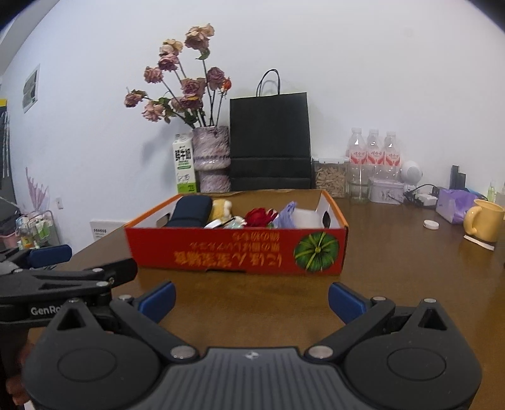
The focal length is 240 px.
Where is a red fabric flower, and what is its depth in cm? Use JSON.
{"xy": [258, 218], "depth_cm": 36.5}
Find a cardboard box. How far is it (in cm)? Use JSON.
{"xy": [248, 249], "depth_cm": 30.8}
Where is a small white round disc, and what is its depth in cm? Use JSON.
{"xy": [430, 224], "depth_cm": 43.1}
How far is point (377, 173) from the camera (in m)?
0.661
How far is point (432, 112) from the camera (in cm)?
57.7
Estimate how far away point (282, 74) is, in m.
0.684
